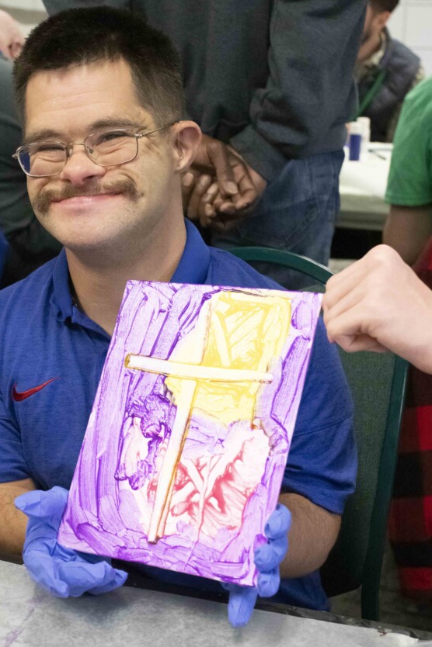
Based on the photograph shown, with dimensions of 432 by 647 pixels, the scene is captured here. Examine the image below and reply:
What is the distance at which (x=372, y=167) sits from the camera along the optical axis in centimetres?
296

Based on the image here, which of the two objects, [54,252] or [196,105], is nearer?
[196,105]

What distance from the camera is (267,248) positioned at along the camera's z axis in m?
1.38

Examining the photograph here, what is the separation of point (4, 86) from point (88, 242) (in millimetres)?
1565

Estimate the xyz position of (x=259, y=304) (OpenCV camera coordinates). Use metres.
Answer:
(0.05, -0.02, 0.92)

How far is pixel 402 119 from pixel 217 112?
60 cm

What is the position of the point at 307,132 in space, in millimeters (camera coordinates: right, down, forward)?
(168, -352, 1551)

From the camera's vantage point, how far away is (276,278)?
145cm

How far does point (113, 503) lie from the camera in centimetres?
85

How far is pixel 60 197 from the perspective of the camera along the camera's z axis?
1.10m

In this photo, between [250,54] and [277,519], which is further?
[250,54]

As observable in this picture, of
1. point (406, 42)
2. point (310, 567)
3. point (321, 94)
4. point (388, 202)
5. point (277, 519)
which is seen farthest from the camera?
point (406, 42)

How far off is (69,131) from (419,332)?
1.76 feet

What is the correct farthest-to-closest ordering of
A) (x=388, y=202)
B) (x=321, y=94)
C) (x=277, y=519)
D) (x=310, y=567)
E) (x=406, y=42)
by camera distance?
(x=406, y=42), (x=388, y=202), (x=321, y=94), (x=310, y=567), (x=277, y=519)

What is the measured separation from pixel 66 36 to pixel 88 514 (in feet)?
2.17

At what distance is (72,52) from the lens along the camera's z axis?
1.14 m

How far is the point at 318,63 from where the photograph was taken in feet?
4.99

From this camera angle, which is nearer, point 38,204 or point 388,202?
point 38,204

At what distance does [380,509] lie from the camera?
1.16 m

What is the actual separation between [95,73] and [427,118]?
3.41 feet

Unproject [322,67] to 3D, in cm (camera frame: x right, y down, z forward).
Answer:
(19, -46, 153)

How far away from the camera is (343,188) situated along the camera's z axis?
267 cm

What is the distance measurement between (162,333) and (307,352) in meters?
0.17
